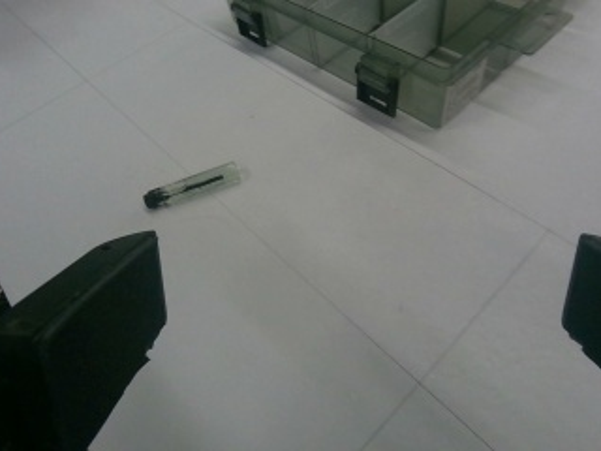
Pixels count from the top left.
> Has the tube @ column 190, row 186 got more than 21 inches of space between it and the camera? Write 1 for yes and 0 for no.
0
> How far off is the spot at pixel column 213, row 25 from whoever took this picture?
12.7 inches
> Quick one: how much further out is the spot at pixel column 194, row 185 than the spot at pixel column 573, row 389?
3.2 inches
> Where along the depth axis is the spot at pixel column 198, row 70, counting from the camera?
11.5 inches
> The spot at pixel column 286, row 53 vs the spot at pixel column 464, row 410, which is nearer the lens?
the spot at pixel column 464, row 410
> From this vantage point, how far off is the spot at pixel column 553, row 290?
6.5 inches
